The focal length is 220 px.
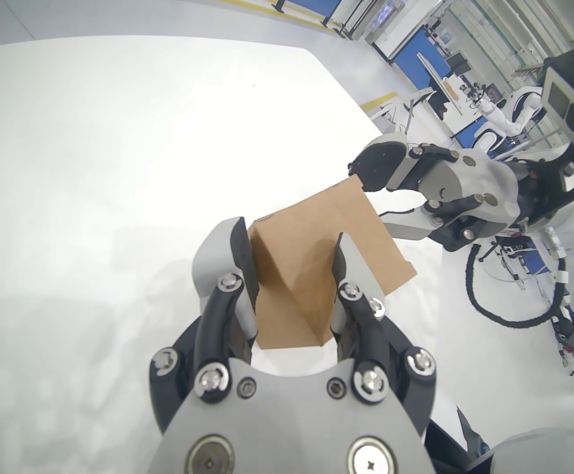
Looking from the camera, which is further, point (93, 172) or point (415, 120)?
point (415, 120)

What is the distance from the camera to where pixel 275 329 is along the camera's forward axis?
0.464 ft

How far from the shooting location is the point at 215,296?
0.265 feet

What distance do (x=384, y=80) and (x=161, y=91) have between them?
4.708 metres

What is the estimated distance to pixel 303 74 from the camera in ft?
1.505

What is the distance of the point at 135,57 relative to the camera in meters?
0.227

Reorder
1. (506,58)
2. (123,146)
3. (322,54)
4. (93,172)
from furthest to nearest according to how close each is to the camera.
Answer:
(506,58) → (322,54) → (123,146) → (93,172)

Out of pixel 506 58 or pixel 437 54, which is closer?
pixel 506 58

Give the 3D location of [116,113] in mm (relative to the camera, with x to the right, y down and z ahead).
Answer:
(-165, -116, 191)

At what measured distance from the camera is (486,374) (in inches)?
69.13

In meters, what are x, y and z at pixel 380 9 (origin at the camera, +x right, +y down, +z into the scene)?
(1.627, -4.216, 3.614)

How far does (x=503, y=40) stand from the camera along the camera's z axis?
333.2 centimetres

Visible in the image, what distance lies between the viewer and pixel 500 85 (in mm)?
3773

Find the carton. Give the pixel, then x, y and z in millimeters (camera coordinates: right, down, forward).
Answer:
[310,252], at (11, 9, 127)

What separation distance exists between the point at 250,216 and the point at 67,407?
187mm

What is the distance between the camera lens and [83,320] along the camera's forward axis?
0.124m

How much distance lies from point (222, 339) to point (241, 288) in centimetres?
2.1

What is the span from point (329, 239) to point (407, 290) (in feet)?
0.883
